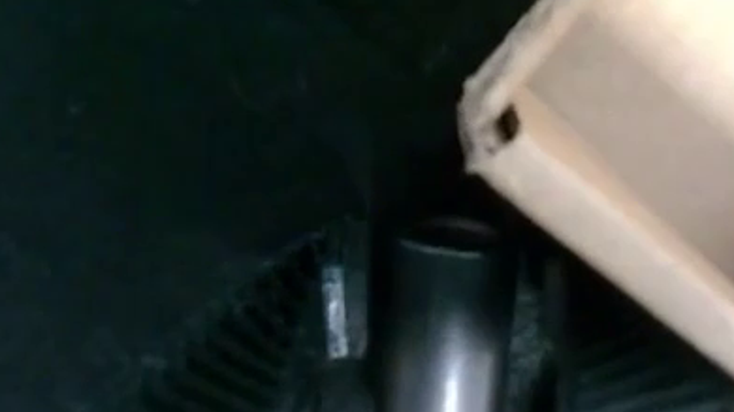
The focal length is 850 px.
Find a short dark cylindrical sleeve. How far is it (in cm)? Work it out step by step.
Position in the image: (439, 373)
Edges: (380, 350), (506, 362)
Span in pixels = √((506 - 380)² + (362 - 350)²) = 127 px
Real span ≈ 1.6 cm
Depth = focal length · real span / span in pixels = 850 · 1.6 / 127 = 10.7 cm
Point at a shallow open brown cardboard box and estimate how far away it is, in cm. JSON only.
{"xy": [695, 93], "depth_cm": 12.2}
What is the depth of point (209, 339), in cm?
10.1
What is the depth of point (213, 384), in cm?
9.3
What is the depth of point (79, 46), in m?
0.12
